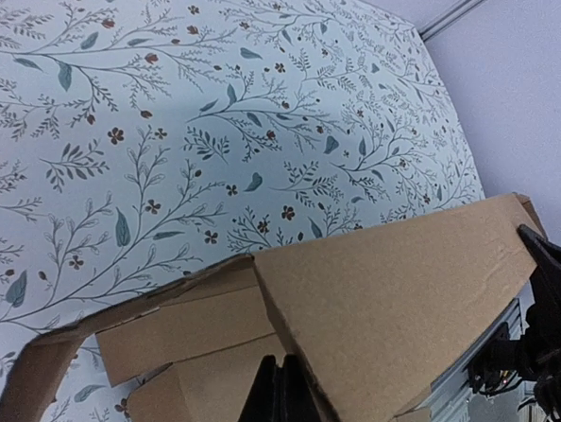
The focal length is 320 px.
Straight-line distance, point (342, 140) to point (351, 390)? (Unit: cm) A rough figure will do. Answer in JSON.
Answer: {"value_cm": 39}
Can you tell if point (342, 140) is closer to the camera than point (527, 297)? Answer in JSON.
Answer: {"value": true}
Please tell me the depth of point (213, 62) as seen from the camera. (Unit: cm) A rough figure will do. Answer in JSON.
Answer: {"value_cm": 35}
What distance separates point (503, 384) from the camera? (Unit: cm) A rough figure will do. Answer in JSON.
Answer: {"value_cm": 51}
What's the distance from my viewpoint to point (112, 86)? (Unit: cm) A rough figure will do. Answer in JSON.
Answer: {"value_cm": 28}
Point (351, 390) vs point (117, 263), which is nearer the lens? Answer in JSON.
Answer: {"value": "point (351, 390)"}
